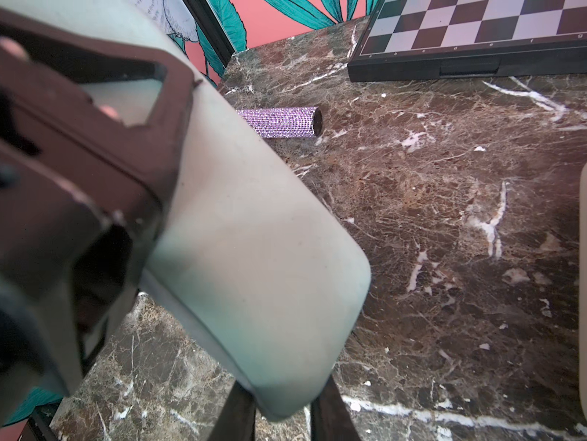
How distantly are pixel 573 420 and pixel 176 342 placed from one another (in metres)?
0.365

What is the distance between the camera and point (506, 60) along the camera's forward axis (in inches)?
10.73

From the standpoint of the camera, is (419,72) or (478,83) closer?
(478,83)

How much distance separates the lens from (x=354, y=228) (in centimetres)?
28.1

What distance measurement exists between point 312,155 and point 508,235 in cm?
22.5

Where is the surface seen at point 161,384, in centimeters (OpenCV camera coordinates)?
(-16.4, 19.0, 29.3)

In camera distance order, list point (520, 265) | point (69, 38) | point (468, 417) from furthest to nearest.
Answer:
1. point (520, 265)
2. point (468, 417)
3. point (69, 38)

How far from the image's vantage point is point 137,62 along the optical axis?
8.9 centimetres

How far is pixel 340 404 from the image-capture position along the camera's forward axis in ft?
0.251

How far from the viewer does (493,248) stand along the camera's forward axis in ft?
0.733

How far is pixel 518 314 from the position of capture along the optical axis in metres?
0.199

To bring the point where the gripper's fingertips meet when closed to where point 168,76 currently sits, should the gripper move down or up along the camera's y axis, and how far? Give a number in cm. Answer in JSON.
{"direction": "up", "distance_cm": 10.6}

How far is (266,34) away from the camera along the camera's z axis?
0.542m

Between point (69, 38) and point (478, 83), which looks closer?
point (69, 38)

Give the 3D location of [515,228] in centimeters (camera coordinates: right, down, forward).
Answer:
(19.2, 0.6, 22.4)

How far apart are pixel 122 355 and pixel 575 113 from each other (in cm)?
58.1

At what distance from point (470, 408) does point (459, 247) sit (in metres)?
0.118

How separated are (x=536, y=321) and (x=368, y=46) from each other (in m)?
0.340

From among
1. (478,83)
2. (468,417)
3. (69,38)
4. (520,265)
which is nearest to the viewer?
(69,38)

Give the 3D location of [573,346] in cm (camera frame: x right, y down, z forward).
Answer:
(19.6, 8.3, 18.1)

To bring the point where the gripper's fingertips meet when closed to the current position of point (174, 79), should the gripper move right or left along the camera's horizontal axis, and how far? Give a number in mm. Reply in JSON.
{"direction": "left", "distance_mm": 48}

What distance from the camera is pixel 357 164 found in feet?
1.030

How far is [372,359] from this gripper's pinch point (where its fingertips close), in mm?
160

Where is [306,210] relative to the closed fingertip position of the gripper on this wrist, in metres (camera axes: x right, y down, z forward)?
(0.005, -0.057, 0.011)

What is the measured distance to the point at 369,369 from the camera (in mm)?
220

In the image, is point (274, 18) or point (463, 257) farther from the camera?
point (274, 18)

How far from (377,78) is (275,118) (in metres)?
0.148
